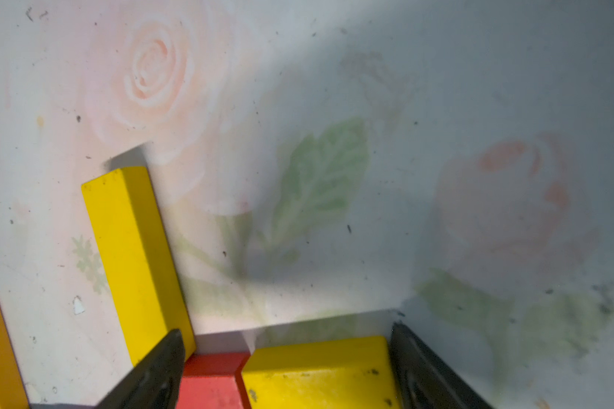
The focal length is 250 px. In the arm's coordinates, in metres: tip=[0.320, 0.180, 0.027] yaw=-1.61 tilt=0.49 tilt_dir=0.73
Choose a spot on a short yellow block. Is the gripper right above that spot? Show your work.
Short yellow block: pixel (314, 368)
Spot straight below the gripper: (291, 313)
Offset right in the picture ≈ 0.013 m
Offset up in the picture ≈ -0.010 m
Picture right, in the arm's axes = (cos(yaw), sin(yaw)) = (cos(-1.61), sin(-1.61)) = (-0.039, -0.999)
Picture up, in the arm's axes = (-sin(yaw), cos(yaw)) = (0.999, -0.039)
Move = offset right × picture right + offset up × picture up = 0.013 × (-0.039, -0.999) + (-0.010) × (0.999, -0.039) = (-0.010, -0.013) m
Goal = tip + move = (0.320, 0.180) + (-0.010, -0.013) = (0.310, 0.167) m
Distance to move = √((-0.010)² + (-0.013)²) = 0.016 m
Lined up (within 0.02 m)? 0.016 < 0.02, so yes
